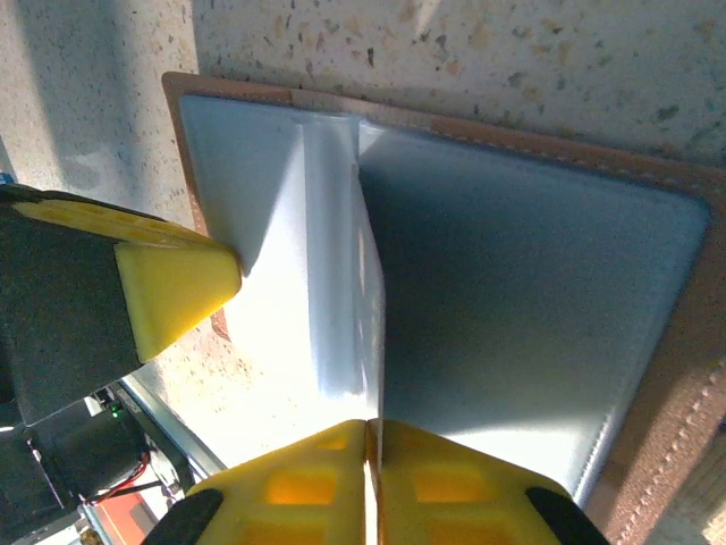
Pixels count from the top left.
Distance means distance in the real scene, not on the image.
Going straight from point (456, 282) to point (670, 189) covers 4.0 centimetres.
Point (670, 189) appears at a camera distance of 6.1 centimetres.
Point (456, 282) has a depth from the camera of 9.0 centimetres.
